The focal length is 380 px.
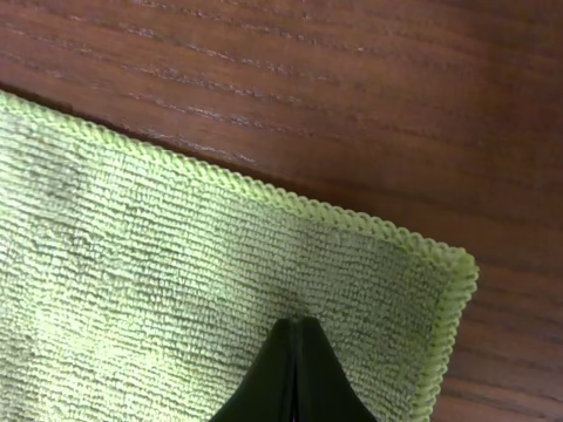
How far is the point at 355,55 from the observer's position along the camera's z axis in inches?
3.71

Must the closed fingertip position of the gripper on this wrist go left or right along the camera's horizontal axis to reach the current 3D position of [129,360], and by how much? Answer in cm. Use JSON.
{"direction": "left", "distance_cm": 4.3}

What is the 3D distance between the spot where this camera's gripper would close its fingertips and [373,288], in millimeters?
25

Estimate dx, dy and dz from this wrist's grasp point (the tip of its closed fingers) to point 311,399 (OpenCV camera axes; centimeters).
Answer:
(0.2, -0.5, -3.5)

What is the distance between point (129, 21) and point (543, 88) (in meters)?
0.11

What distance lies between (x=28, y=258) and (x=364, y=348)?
0.293 ft

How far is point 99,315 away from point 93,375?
0.02 meters

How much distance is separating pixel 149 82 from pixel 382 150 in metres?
0.06

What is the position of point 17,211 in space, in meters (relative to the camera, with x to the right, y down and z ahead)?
(-0.068, 0.000, 0.099)

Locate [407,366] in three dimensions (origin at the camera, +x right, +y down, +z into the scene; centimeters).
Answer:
(3.2, 4.0, 9.6)

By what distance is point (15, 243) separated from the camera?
10.0 cm

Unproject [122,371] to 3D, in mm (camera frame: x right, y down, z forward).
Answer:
(-41, 42, 101)

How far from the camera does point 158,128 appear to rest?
0.320ft

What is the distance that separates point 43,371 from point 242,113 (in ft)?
0.28

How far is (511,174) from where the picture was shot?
0.310ft

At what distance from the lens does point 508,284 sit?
3.79 inches

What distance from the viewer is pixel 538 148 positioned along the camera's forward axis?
94 mm

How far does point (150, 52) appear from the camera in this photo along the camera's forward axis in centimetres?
9.6

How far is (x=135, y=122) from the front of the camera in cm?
9.8

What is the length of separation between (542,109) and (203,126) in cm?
8.6

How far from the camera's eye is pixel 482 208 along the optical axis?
9.5 cm
